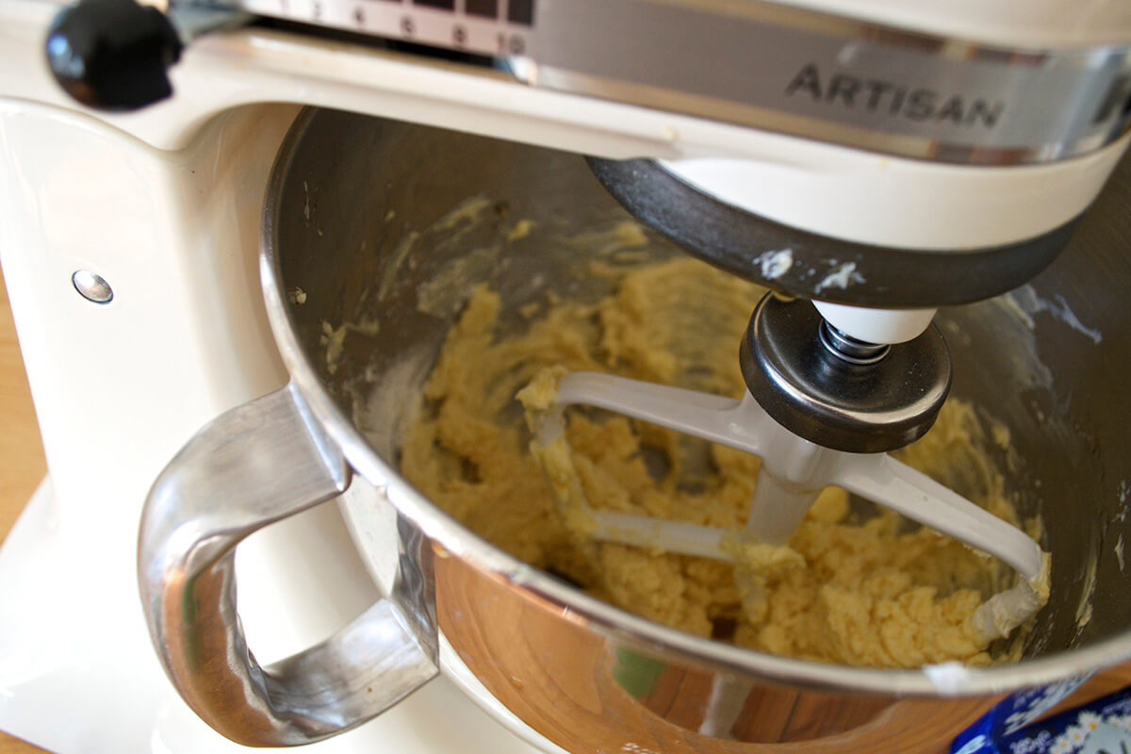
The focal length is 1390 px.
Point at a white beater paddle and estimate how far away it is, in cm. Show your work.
Pixel: (782, 485)
Endpoints: (543, 417), (1045, 562)
Size in the image = √((1045 - 543)² + (562 - 417)²) = 523 px
True size ≈ 15.2 cm
Distance from the camera = focal length · true size / size in the image = 1390 · 15.2 / 523 = 40.4 cm
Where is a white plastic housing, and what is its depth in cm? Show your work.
Pixel: (876, 321)
Endpoints: (821, 316), (927, 326)
Size in the image = √((927 - 821)² + (326 - 316)²) = 106 px
True size ≈ 2.4 cm
Distance from the camera = focal length · true size / size in the image = 1390 · 2.4 / 106 = 31.5 cm
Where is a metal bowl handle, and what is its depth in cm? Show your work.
Pixel: (203, 582)
Endpoints: (209, 426), (307, 742)
Size in the image = √((307 - 209)² + (742 - 426)²) = 331 px
True size ≈ 7.2 cm
Distance from the camera = focal length · true size / size in the image = 1390 · 7.2 / 331 = 30.2 cm
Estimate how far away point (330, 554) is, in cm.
39.1
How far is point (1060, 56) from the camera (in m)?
0.244
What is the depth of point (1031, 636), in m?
0.417
